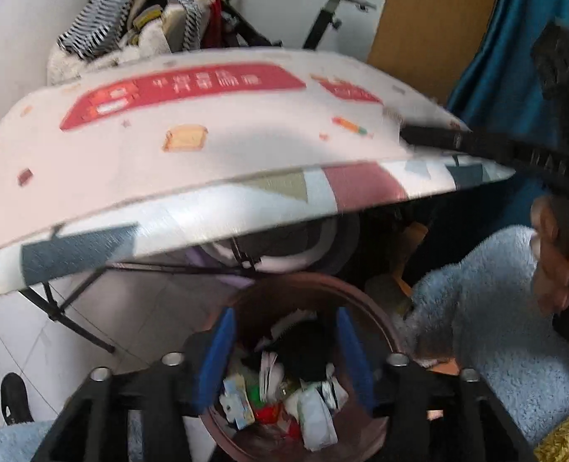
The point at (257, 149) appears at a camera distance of 225mm.
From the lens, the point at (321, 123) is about 276mm away.
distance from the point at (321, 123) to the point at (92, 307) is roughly 725mm
